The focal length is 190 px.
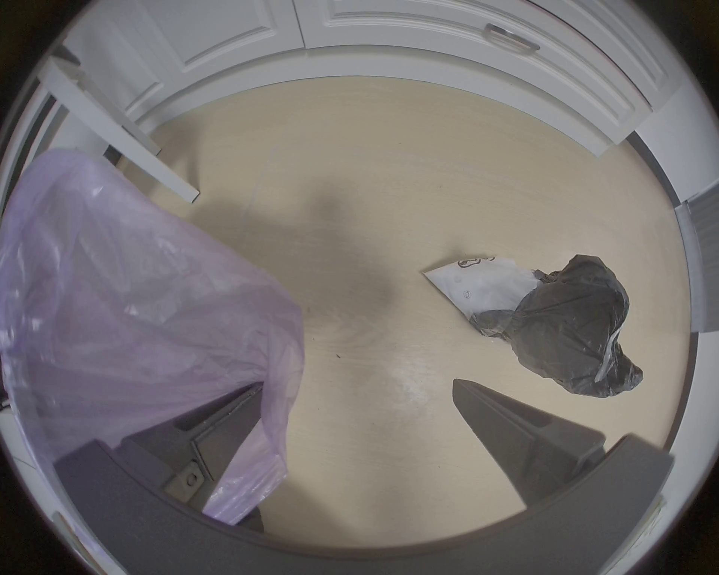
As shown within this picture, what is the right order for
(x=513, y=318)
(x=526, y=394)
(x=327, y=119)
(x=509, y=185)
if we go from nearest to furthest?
(x=513, y=318)
(x=526, y=394)
(x=509, y=185)
(x=327, y=119)

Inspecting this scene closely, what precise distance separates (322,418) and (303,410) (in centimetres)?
2.7

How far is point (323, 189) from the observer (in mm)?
258

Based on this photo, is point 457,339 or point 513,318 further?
point 457,339

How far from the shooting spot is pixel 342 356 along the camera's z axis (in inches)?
8.80

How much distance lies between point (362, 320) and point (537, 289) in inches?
6.95

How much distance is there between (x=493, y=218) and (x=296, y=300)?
0.295m

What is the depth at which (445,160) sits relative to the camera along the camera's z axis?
25.3 centimetres

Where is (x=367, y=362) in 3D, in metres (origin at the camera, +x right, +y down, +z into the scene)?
(0.010, 0.088, 0.220)

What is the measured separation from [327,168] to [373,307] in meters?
0.217

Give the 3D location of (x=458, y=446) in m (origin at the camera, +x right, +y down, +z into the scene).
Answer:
(0.130, 0.208, 0.194)

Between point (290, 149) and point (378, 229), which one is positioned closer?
point (378, 229)

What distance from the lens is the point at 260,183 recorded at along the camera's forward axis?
26.9 cm

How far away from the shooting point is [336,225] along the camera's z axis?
0.248 metres

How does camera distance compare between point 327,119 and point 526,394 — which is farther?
point 327,119

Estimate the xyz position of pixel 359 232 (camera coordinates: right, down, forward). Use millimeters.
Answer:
(1, -71, 244)

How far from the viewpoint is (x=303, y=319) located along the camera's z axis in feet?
0.766

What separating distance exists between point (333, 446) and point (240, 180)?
1.406 feet

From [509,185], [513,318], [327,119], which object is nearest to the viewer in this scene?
[513,318]

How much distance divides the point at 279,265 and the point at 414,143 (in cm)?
28.0

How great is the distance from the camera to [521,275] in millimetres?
148

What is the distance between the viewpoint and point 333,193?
0.256 metres

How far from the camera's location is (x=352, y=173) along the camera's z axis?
0.848 feet
